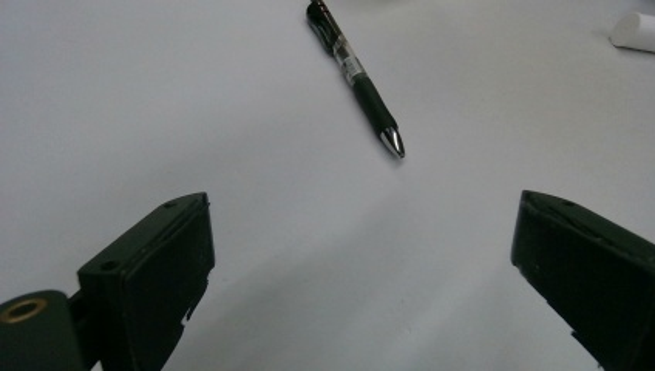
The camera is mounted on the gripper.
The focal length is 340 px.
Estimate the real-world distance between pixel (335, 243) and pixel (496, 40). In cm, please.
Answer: My estimate is 21.5 cm.
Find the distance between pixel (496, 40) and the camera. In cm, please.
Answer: Roughly 25.4 cm from the viewpoint.
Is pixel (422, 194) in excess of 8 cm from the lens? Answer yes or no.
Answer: yes
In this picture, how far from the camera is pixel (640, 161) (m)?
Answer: The camera is 0.198 m from pixel (640, 161).
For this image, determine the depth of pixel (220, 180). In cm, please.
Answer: I'd estimate 15.3 cm.
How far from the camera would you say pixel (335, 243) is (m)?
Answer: I'd estimate 0.144 m.
